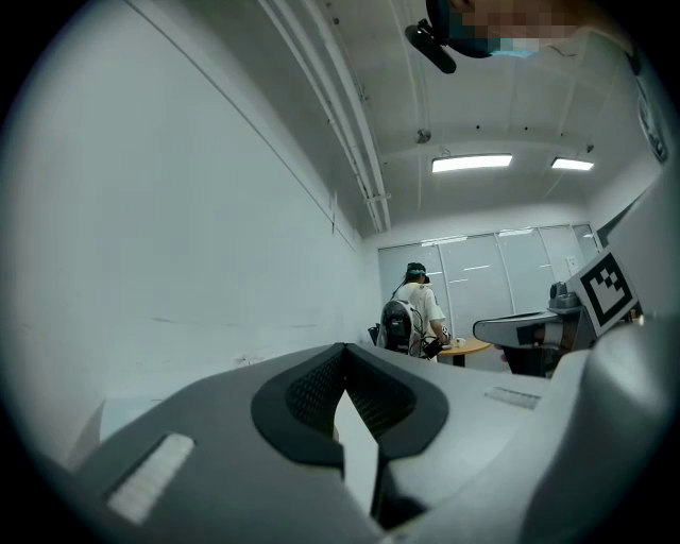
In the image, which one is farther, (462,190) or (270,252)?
(462,190)

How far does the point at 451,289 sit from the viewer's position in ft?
7.19

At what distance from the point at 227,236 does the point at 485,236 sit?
332.1 centimetres

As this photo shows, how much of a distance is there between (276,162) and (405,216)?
8.064 ft

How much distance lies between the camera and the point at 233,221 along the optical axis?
23.48 inches

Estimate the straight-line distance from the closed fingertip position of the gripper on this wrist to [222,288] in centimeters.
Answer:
62.4

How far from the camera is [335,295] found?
151.6 centimetres

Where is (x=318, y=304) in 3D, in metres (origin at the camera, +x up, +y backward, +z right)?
(-0.263, -1.197, -0.175)

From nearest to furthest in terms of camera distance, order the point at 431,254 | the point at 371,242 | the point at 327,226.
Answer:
the point at 327,226 < the point at 431,254 < the point at 371,242

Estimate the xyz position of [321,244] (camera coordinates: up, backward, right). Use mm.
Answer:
(216, -1363, -171)

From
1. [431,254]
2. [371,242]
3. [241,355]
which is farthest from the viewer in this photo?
[371,242]

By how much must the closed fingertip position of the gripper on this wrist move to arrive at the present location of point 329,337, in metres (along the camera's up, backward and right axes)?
(-0.522, -1.193, -0.104)

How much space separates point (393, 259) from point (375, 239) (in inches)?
19.35

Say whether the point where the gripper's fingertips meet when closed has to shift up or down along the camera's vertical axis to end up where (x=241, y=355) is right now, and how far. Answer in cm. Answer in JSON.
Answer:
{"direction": "down", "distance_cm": 29.9}

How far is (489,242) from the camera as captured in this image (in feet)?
6.89

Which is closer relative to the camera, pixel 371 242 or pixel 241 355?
pixel 241 355

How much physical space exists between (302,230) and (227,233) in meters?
0.59

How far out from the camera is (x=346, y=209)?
2.28 m

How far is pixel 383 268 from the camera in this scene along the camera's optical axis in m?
2.64

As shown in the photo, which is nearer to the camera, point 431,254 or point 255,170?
point 255,170

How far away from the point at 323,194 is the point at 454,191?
260.9cm

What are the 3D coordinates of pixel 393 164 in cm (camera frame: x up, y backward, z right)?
(179.5, -236.2, 88.7)

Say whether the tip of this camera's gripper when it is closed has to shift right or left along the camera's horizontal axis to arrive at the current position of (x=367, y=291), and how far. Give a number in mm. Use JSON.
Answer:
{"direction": "right", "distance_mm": 414}

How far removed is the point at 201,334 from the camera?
0.42 meters

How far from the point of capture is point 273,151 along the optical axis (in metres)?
0.84

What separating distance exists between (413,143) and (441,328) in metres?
2.44

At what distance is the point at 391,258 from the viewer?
2.64 meters
